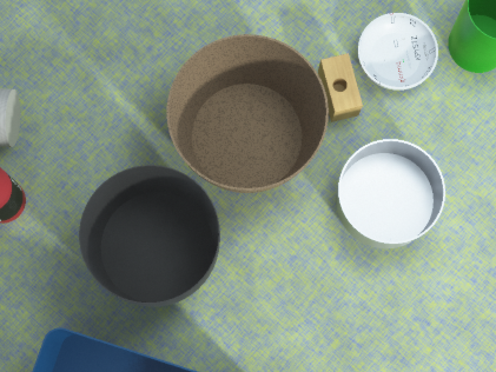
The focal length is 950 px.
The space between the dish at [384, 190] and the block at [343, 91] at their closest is 5 centimetres.
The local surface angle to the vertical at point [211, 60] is 10 degrees.
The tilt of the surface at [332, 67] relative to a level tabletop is 0 degrees.
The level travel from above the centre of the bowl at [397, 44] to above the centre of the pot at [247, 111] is 21 centimetres.
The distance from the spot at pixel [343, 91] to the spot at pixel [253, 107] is 11 centimetres.
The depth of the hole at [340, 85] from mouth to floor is 2 centimetres.
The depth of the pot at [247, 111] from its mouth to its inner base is 10 centimetres.
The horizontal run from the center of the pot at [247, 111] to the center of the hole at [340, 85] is 12 centimetres.
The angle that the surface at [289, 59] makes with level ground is 81 degrees.
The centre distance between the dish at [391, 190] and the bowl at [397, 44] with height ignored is 18 centimetres.
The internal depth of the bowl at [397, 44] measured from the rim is 2 centimetres.
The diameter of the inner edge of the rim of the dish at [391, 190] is 12 centimetres.
